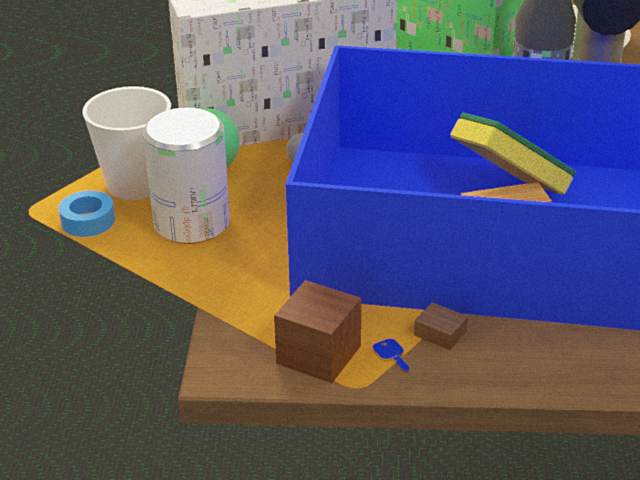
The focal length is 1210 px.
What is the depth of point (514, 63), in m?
1.190
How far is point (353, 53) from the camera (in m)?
1.213
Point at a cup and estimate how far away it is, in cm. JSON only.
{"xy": [123, 143], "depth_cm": 115.9}
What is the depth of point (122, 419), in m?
2.198
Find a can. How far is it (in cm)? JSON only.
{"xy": [187, 175], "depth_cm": 109.7}
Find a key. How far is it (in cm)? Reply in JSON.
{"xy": [390, 353], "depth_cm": 100.9}
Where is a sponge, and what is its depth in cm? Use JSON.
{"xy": [512, 153], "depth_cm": 112.1}
